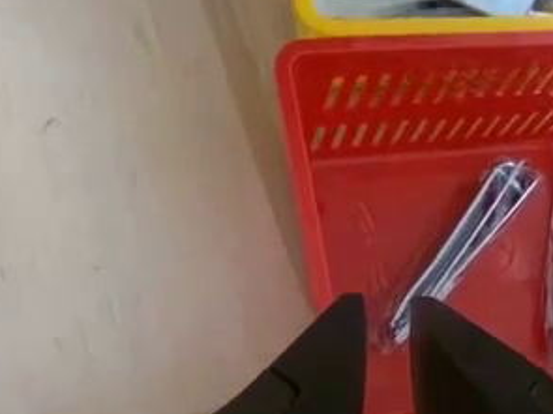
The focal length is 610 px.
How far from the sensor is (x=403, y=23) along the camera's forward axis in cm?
16.3

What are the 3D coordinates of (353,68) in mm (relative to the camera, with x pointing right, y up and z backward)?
(21, 38, -166)

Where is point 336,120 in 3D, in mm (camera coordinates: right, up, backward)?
(19, 26, -185)

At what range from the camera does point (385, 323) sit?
0.188 m

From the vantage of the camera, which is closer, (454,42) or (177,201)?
(454,42)

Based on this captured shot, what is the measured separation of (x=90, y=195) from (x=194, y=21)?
71mm

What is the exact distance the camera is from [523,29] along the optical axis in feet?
0.553

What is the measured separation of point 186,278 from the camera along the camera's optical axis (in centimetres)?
19.0

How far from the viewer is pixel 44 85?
7.95 inches

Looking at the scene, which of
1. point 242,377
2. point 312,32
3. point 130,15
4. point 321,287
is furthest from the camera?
point 130,15

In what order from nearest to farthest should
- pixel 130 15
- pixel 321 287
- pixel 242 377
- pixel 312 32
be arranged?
pixel 321 287 < pixel 312 32 < pixel 242 377 < pixel 130 15

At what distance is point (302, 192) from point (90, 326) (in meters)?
0.080

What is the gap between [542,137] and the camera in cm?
21.8

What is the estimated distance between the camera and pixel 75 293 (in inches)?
7.25

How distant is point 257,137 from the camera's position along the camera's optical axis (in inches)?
8.15

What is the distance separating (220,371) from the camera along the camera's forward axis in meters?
0.183

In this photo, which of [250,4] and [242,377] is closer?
[242,377]

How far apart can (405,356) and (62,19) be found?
15.7cm

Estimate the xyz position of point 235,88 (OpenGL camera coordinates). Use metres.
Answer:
(-0.013, 0.040, -0.211)

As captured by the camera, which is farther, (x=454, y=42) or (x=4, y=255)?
(x=4, y=255)

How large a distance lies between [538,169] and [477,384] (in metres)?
0.167

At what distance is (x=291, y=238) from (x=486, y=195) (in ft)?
0.216

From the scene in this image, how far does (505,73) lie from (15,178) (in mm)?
151
